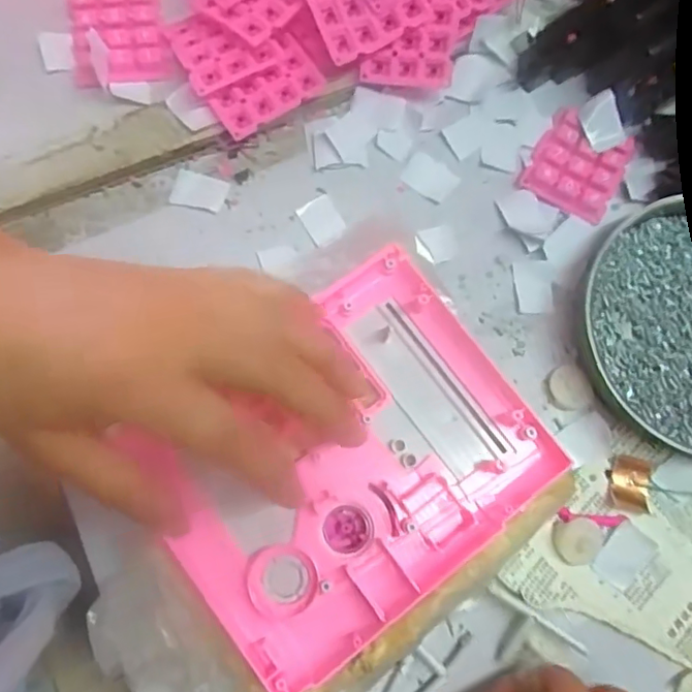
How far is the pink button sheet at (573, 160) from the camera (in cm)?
34.1
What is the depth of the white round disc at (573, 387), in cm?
32.1
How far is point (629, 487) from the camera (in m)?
0.30
